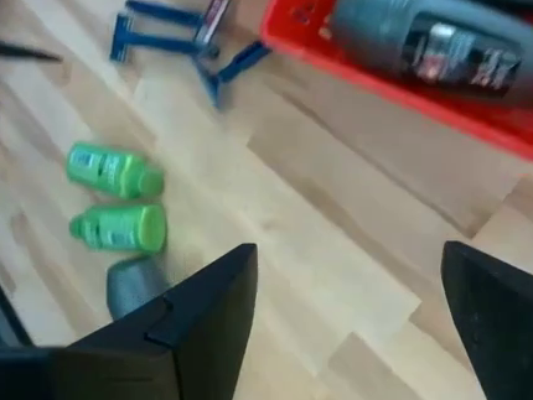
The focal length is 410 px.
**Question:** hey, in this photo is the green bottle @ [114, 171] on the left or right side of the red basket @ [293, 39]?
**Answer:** Left

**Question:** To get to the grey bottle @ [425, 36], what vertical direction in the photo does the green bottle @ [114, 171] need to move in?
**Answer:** Up

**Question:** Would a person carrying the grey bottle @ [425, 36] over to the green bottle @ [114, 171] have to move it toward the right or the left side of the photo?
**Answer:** Left

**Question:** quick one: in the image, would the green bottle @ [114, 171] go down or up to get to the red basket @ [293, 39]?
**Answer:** Up

